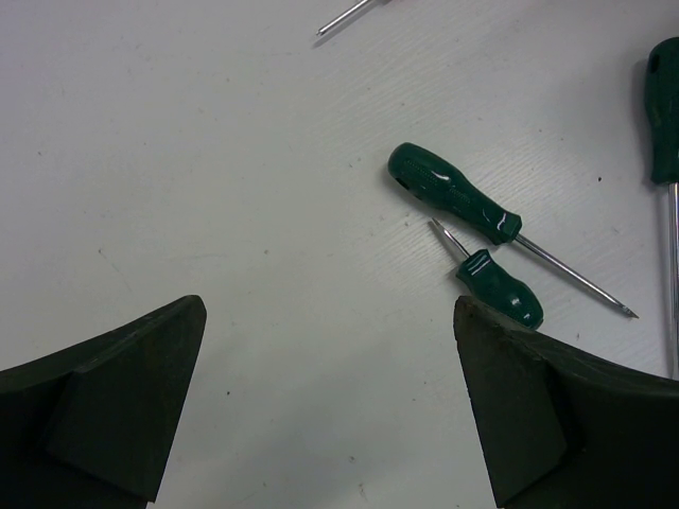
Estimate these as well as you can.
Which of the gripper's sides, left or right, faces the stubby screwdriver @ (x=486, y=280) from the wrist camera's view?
right
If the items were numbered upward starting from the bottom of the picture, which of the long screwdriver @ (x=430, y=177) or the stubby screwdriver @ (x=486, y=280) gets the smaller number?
the stubby screwdriver
